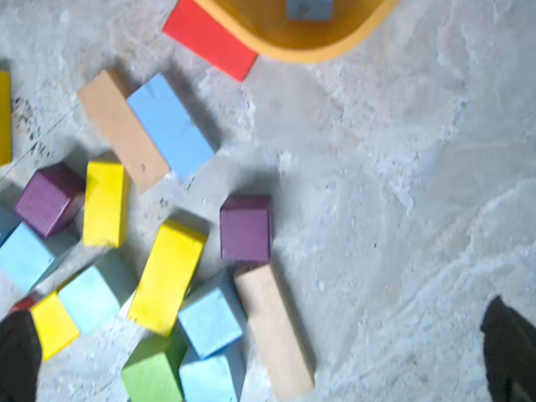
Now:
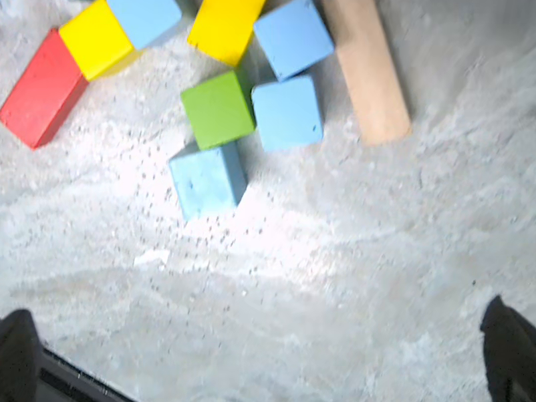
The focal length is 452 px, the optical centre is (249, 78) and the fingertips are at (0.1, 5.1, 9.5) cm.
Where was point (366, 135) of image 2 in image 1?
[278, 389]
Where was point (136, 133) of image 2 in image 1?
[88, 387]
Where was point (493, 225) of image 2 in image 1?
out of view
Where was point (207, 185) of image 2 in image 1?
out of view
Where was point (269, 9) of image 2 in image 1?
[192, 293]
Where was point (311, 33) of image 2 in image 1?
[223, 321]
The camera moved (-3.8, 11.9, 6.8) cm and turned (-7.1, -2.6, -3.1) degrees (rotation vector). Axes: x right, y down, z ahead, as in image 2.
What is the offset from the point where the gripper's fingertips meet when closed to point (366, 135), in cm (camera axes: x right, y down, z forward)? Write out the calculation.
Same point in image 1: (278, 389)
Lens distortion: small, but non-square pixels can throw off triangulation
Estimated depth ≈ 22.9 cm
Right of the camera ≈ 5.9 cm
Down from the camera ≈ 2.7 cm
Offset = (right, down, depth) - fingertips = (5.9, 2.7, 22.9) - (0.1, 5.1, 9.5) = (5.8, -2.4, 13.4) cm
Is that point where the fingertips would close? no
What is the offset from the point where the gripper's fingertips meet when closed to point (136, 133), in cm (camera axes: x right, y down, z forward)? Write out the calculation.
Same point in image 1: (88, 387)
Lens distortion: small, but non-square pixels can throw off triangulation
Estimated depth ≈ 26.2 cm
Right of the camera ≈ -6.6 cm
Down from the camera ≈ 3.0 cm
Offset = (right, down, depth) - fingertips = (-6.6, 3.0, 26.2) - (0.1, 5.1, 9.5) = (-6.7, -2.1, 16.7) cm
Is that point where the fingertips would close? no
